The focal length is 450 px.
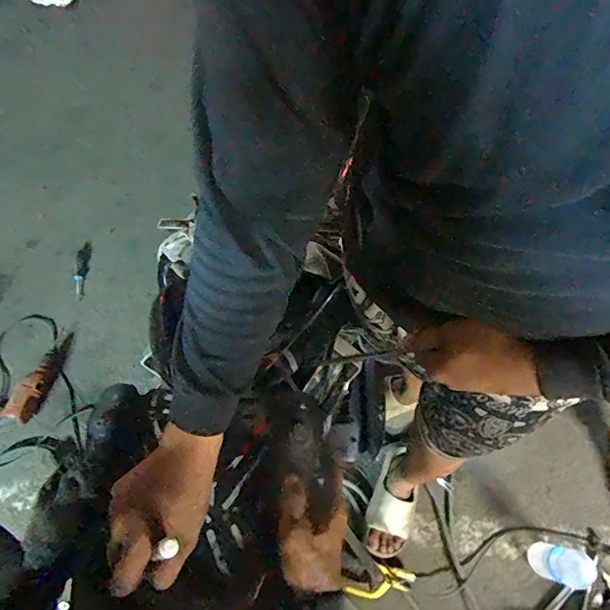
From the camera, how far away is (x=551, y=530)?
1.199m

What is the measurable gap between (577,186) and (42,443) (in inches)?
63.26

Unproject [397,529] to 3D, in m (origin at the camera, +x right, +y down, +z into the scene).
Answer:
(0.245, 0.592, 1.192)

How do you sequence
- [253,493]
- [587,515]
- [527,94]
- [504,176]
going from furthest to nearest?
[587,515] → [253,493] → [504,176] → [527,94]

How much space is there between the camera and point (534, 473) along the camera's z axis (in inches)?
50.26

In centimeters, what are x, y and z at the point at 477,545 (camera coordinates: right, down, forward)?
(46.3, 64.6, 120.8)

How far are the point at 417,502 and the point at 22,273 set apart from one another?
1.573 m

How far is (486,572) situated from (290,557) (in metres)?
1.011

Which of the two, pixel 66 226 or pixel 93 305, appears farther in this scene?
pixel 66 226

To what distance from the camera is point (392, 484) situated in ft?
3.938

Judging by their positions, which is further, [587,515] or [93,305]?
[93,305]

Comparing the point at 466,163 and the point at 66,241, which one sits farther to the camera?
the point at 66,241

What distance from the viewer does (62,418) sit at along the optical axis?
1429mm

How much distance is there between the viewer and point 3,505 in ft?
4.423

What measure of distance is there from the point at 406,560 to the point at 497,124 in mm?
1256

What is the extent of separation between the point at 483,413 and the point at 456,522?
0.815 metres

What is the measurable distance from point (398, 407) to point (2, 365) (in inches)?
53.03

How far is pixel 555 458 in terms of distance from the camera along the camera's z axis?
4.197 feet

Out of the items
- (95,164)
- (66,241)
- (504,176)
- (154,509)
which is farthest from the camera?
(95,164)

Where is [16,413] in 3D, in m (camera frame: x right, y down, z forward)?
(-0.894, 0.335, 1.402)

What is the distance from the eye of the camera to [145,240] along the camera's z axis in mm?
1793

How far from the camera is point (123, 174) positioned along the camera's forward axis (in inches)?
77.43

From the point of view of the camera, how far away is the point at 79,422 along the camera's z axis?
56.57 inches
